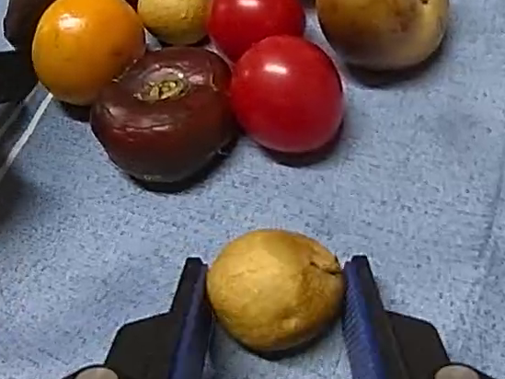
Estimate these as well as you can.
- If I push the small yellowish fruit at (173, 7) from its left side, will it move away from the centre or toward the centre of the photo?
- toward the centre
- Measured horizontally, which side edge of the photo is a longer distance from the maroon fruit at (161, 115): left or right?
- right
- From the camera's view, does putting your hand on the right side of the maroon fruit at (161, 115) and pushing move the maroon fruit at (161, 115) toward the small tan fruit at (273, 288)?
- no
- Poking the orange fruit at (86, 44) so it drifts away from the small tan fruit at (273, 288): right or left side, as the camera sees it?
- right
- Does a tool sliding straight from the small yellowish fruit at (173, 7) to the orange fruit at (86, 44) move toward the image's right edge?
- no
